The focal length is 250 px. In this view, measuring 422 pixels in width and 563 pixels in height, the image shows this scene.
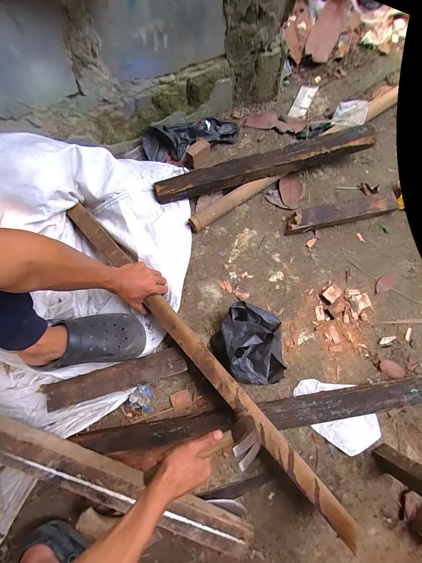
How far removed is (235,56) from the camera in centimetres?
73.7

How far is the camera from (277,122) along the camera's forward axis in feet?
2.750

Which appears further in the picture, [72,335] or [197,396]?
[197,396]

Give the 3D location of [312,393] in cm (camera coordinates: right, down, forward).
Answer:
(26.2, 29.0, 63.5)

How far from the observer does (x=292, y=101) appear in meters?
0.886

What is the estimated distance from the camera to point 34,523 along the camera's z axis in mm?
549

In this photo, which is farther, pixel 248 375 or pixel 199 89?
pixel 199 89

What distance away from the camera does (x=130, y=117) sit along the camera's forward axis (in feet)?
2.365

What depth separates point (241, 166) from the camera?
70.0 centimetres

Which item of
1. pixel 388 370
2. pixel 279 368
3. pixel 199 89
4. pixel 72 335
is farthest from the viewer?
pixel 199 89

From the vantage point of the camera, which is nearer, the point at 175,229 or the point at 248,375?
the point at 248,375

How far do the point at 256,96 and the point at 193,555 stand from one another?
130.3cm

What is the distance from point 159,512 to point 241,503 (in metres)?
0.332

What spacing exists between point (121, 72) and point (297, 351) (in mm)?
873

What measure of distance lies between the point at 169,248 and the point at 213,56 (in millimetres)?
587

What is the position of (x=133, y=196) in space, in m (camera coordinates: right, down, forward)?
(-0.207, -0.228, 0.656)

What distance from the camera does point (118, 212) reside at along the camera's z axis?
65.0 centimetres

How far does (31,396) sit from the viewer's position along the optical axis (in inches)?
22.95

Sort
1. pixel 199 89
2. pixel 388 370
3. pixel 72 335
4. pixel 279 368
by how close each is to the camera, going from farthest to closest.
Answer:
pixel 199 89 → pixel 388 370 → pixel 279 368 → pixel 72 335

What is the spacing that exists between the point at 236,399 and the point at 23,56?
83.7 centimetres

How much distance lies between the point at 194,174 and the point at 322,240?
43.5 centimetres

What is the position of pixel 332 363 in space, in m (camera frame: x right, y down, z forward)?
(0.328, 0.222, 0.662)

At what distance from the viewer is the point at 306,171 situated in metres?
0.802
